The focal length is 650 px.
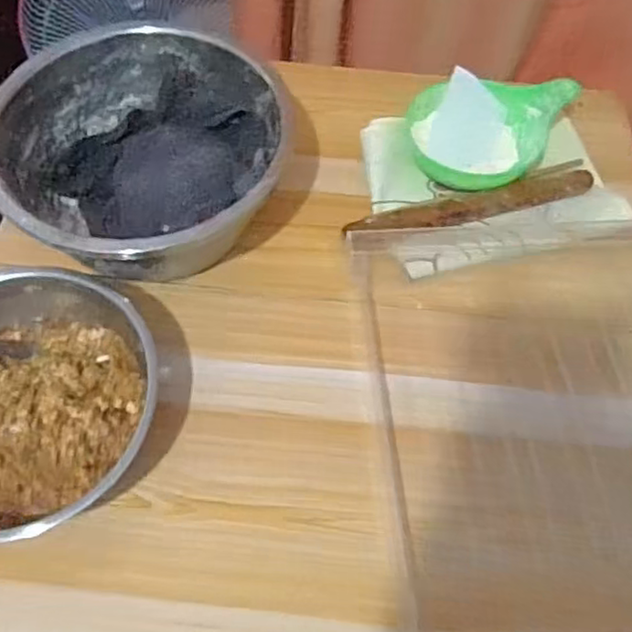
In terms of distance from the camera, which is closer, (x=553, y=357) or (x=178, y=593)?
(x=178, y=593)

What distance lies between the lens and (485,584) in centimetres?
53.9

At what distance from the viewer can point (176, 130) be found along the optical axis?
70.7 cm

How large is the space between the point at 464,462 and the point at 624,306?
233 mm

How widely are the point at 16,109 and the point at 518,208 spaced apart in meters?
0.524

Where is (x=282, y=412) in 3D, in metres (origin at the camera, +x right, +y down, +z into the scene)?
(-0.031, 0.087, 0.587)

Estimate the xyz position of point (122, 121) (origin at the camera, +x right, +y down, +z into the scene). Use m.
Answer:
(-0.222, -0.223, 0.728)

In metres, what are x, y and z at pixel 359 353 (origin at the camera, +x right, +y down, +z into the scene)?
(0.042, 0.036, 0.637)

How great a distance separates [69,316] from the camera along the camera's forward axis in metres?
0.598

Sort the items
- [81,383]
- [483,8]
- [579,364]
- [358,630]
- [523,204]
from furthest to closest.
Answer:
[483,8] > [523,204] > [579,364] > [81,383] > [358,630]

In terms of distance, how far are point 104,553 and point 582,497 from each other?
15.92 inches

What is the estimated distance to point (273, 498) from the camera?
1.829 feet

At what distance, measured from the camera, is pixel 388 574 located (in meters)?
0.527

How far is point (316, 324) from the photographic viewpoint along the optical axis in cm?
65.4

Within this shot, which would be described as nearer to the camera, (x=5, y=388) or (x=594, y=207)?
(x=5, y=388)

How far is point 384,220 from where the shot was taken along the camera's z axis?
2.184ft

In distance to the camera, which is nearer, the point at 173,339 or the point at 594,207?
the point at 173,339

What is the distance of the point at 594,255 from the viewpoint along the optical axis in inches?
26.73

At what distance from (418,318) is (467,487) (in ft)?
0.553

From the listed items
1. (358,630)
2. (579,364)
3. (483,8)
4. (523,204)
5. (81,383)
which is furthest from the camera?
(483,8)

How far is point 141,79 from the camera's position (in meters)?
0.706

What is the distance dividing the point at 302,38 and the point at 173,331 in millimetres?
721

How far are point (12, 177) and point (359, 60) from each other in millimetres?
735
